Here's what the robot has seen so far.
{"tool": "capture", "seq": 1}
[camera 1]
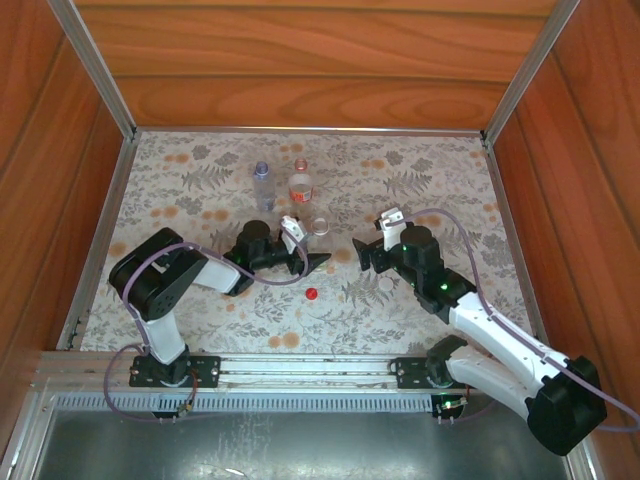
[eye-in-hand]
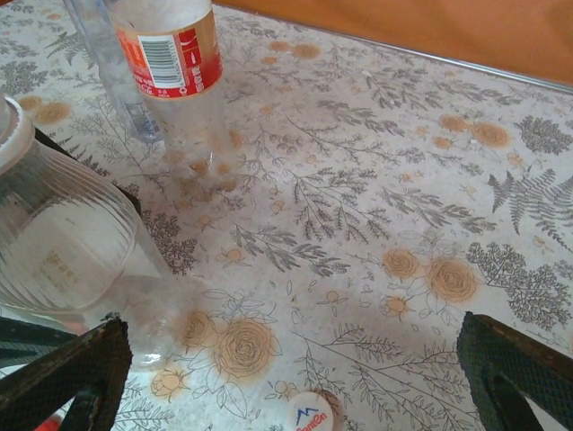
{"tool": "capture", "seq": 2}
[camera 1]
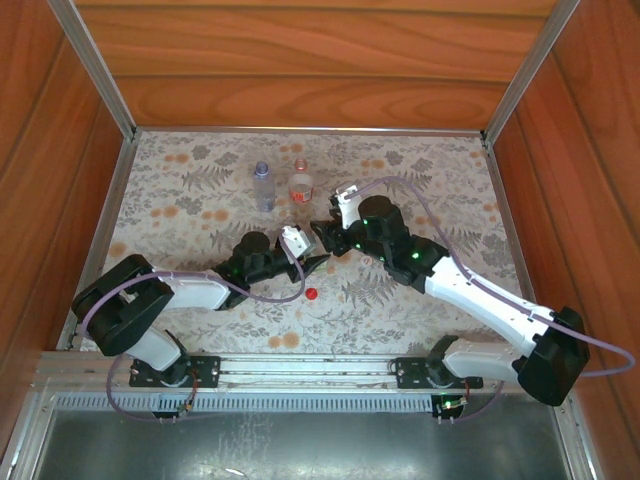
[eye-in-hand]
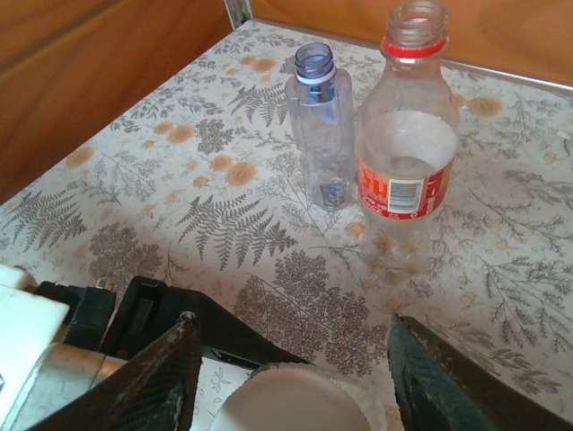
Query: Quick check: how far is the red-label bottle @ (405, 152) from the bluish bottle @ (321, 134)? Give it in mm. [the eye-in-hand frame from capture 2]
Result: 115 mm
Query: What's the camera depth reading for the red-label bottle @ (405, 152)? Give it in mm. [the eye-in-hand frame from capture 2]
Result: 203 mm
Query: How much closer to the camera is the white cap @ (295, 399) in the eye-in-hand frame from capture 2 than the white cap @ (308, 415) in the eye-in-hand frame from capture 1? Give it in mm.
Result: 137 mm
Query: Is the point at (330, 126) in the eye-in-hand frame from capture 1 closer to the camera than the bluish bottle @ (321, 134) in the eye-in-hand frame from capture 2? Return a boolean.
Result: false
